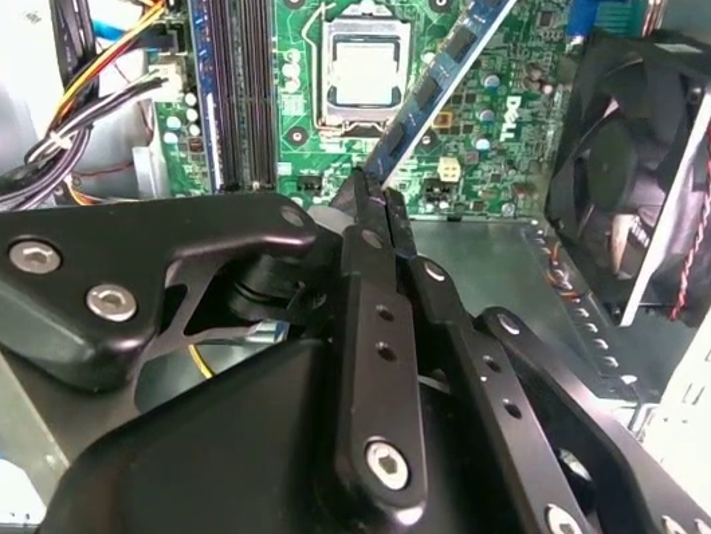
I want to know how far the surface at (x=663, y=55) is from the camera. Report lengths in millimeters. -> 183 millimeters
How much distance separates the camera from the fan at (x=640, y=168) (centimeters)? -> 19.6 centimeters
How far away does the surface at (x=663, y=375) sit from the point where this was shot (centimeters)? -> 21.5 centimeters
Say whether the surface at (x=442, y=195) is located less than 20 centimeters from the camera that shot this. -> no
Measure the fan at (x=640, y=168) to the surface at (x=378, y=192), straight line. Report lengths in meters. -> 0.106 meters
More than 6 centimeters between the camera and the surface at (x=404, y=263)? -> yes
